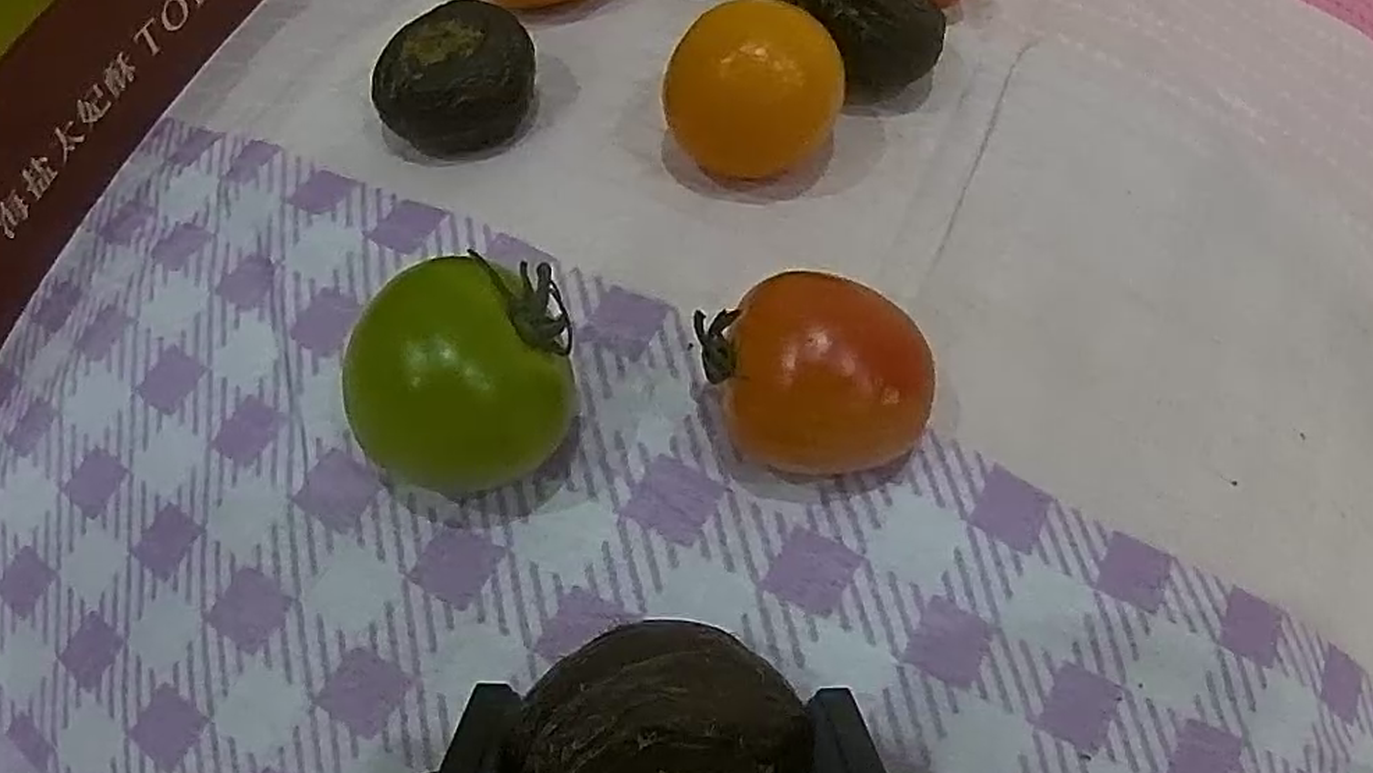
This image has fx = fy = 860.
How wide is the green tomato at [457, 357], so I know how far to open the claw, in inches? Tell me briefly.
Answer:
The width of the green tomato at [457, 357] is 1.4 in.
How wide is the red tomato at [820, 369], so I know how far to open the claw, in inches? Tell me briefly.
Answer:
The width of the red tomato at [820, 369] is 1.3 in.
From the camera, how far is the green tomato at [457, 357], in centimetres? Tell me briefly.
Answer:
The depth of the green tomato at [457, 357] is 12.3 cm.
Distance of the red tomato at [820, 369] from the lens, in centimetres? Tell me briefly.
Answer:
The red tomato at [820, 369] is at a depth of 12.5 cm.
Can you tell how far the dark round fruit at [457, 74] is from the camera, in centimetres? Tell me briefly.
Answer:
The dark round fruit at [457, 74] sits 16.2 cm from the camera.
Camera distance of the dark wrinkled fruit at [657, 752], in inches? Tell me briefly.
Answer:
The distance between the lens and the dark wrinkled fruit at [657, 752] is 4.0 in.
